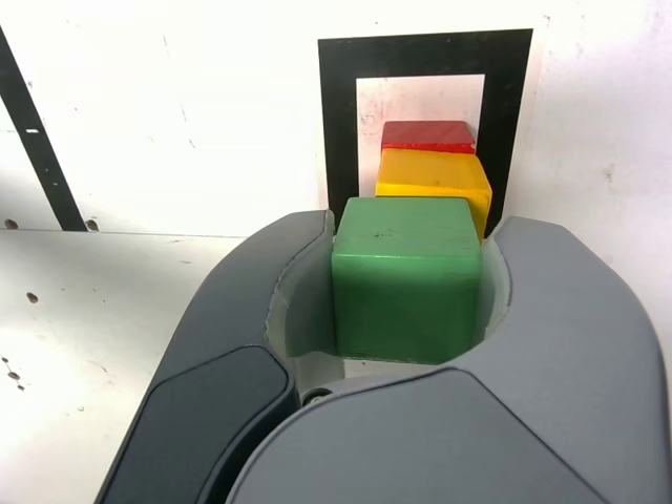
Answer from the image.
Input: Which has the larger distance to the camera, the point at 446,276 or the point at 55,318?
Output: The point at 55,318.
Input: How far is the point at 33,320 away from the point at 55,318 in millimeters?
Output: 23 mm.
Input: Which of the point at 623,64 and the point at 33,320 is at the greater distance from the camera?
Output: The point at 33,320.
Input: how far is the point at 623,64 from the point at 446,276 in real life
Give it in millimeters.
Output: 157 mm.
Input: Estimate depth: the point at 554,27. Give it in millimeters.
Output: 179 mm.
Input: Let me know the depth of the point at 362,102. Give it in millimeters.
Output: 208 mm.
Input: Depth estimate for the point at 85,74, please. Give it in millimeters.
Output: 222 mm.
